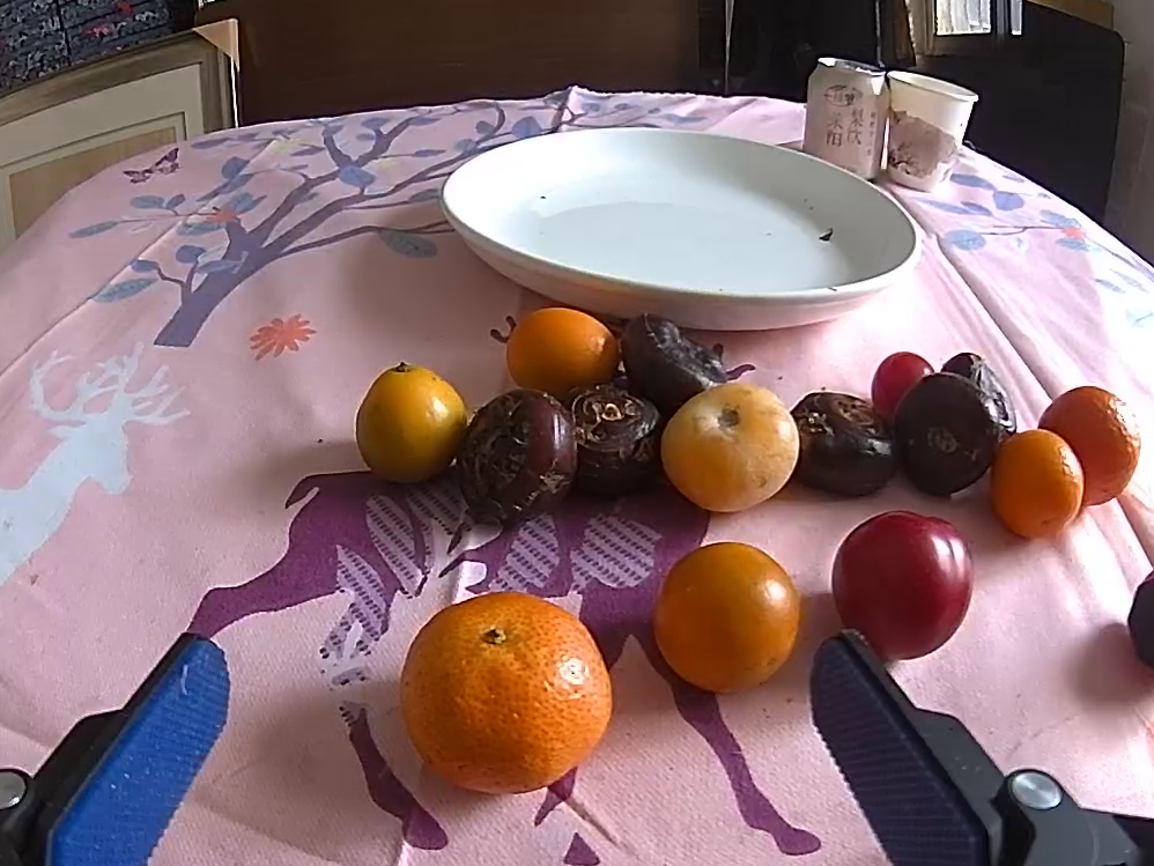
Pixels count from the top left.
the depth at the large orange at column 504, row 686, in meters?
0.14 m.
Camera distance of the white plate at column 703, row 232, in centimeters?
38 cm.
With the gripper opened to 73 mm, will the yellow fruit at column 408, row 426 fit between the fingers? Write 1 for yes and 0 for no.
1
